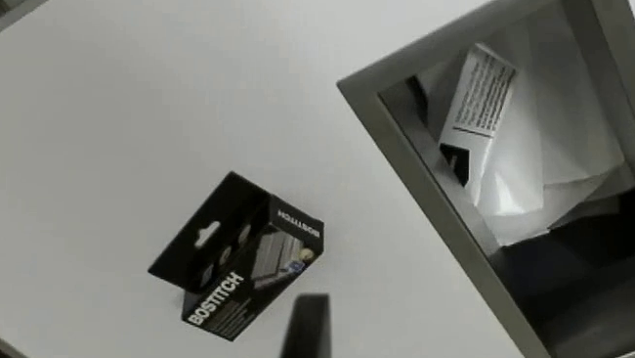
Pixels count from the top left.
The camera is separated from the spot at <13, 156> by 456 millimetres.
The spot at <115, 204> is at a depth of 475 millimetres.
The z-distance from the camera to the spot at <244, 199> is 470 millimetres.
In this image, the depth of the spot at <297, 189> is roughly 465 millimetres.
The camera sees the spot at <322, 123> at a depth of 435 millimetres.
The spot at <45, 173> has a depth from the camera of 462 millimetres.
